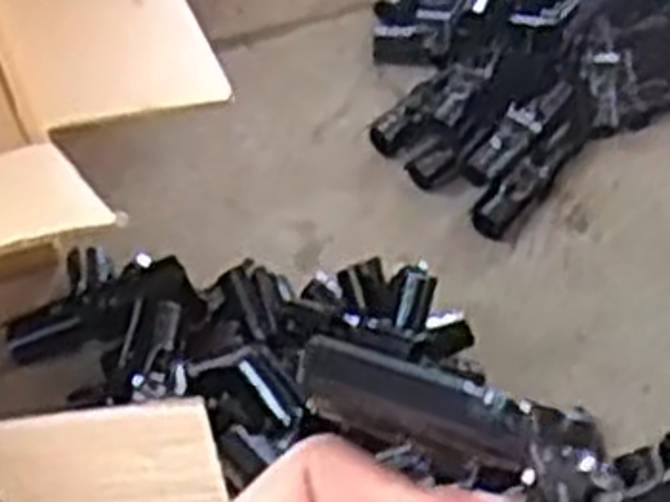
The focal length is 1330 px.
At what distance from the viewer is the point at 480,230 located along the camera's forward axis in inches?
40.63

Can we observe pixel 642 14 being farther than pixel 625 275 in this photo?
Yes

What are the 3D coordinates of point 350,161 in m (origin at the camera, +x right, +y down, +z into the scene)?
(0.013, -0.074, 1.087)

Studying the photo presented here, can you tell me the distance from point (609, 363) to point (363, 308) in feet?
0.696

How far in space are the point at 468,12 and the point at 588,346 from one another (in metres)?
0.328

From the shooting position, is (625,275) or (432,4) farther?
(432,4)

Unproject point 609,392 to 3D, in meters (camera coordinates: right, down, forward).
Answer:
(0.199, 0.102, 0.960)

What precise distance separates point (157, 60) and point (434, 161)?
0.802 ft

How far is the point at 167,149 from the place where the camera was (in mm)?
1069

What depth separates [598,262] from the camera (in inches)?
40.61

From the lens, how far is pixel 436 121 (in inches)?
42.40

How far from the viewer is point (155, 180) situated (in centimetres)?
103.8

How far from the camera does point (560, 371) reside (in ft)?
3.146

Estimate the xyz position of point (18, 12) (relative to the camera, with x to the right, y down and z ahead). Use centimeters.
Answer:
(-23.8, -17.9, 99.8)

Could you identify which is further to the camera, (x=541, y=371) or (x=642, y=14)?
(x=642, y=14)

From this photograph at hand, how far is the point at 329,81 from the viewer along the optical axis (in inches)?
45.58

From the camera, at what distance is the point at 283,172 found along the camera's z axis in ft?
3.515

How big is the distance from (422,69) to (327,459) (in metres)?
0.930

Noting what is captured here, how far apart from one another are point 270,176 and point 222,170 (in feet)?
0.126

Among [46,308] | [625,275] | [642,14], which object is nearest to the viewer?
[46,308]

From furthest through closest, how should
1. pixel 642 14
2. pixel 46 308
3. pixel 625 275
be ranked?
1. pixel 642 14
2. pixel 625 275
3. pixel 46 308

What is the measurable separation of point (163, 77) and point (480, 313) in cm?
28.9

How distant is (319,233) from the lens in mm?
1016
